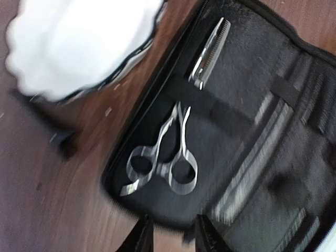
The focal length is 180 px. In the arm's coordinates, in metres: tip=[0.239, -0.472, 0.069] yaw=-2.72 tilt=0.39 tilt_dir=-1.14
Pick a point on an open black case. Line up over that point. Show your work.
Open black case: at (252, 105)
Spot straight below the gripper: (174, 193)
Error right in the picture ≈ 0.063 m
Error up in the picture ≈ 0.072 m
Picture right, in the arm's axes = (cos(yaw), sin(yaw)) = (cos(-2.72), sin(-2.72)) = (-0.912, -0.409)
Picture up, in the arm's axes = (-sin(yaw), cos(yaw)) = (0.409, -0.912)
Move = error right * picture right + error up * picture up = 0.063 * (-0.912, -0.409) + 0.072 * (0.409, -0.912) = (-0.028, -0.091) m
Goal = tip + move = (0.239, -0.472) + (-0.028, -0.091) = (0.211, -0.563) m
Length of the move = sqrt((-0.028)^2 + (-0.091)^2) = 0.095 m
Already lined up (within 0.02 m)? 0.095 >= 0.02, so no
